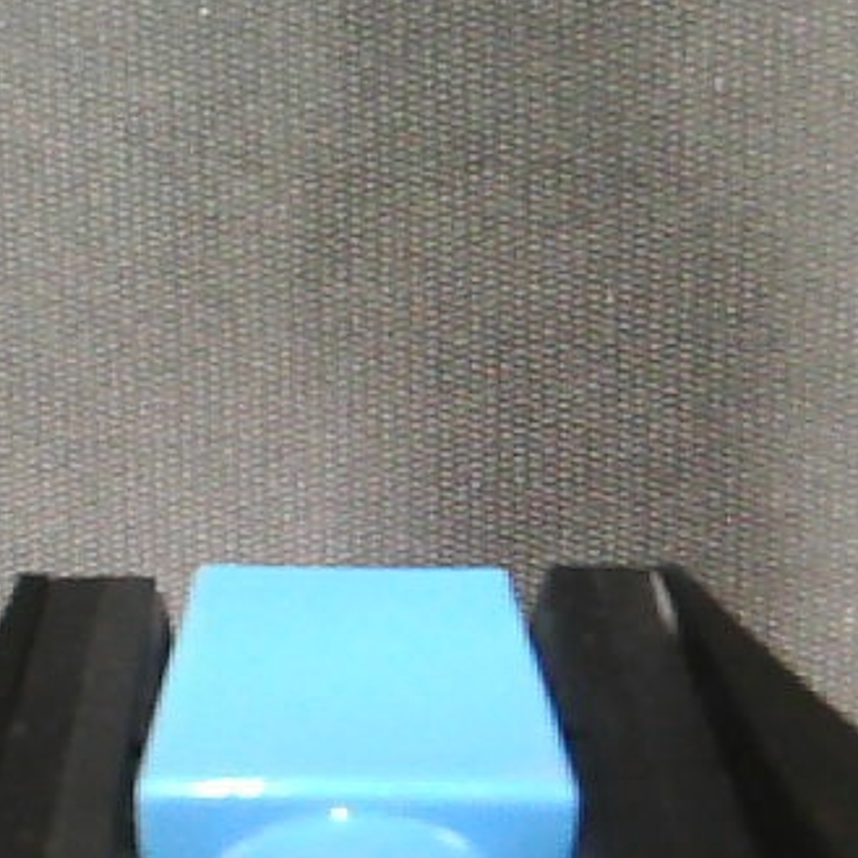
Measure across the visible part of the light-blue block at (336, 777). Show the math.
Physical size ≈ 2.7 cm
Endpoints: (139, 777), (569, 777)
Apparent size = 569 - 139 = 430 px
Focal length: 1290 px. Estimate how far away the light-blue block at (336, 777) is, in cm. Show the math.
Depth = focal length · physical size / apparent size = 1290 · 2.7 / 430 = 8.1 cm
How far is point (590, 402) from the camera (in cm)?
20.6
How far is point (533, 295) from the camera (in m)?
0.20
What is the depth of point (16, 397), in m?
0.21
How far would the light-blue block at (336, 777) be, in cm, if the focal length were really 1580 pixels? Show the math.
Depth = focal length · physical size / apparent size = 1580 · 2.7 / 430 = 9.9 cm
